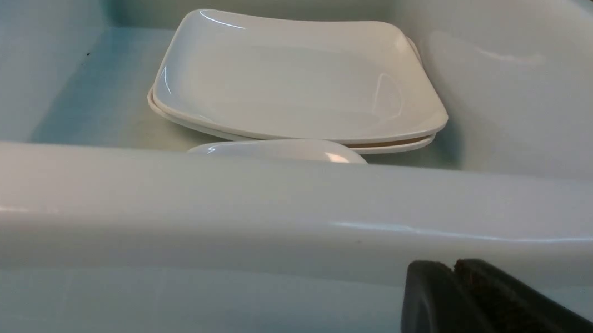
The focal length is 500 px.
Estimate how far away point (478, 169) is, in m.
0.363
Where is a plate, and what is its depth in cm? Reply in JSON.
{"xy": [264, 79], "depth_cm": 45.9}
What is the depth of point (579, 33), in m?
0.276
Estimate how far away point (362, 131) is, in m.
0.390
